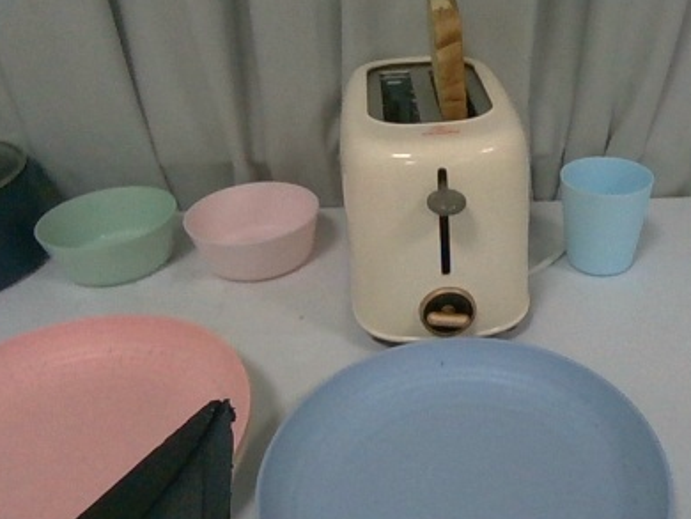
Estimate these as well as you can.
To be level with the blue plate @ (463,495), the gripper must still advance 0.20 m.
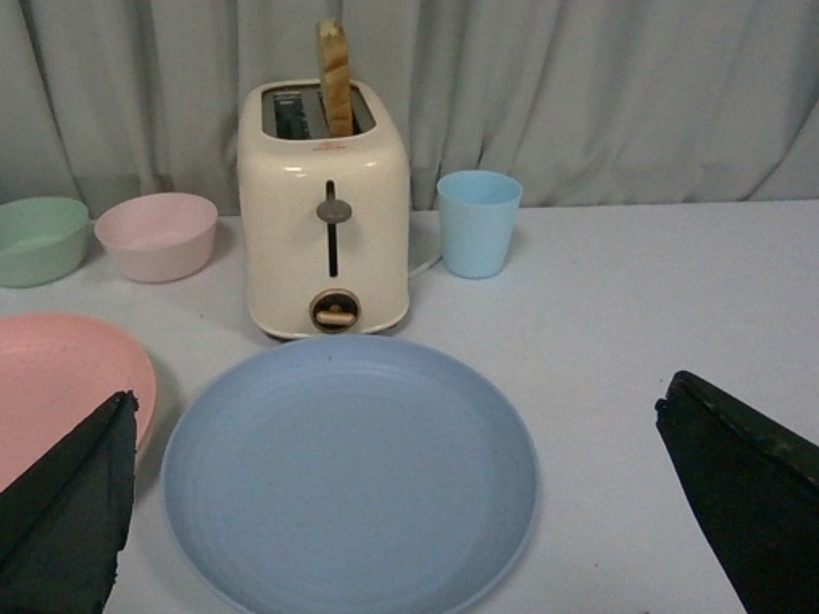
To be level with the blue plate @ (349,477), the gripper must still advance 0.20 m.
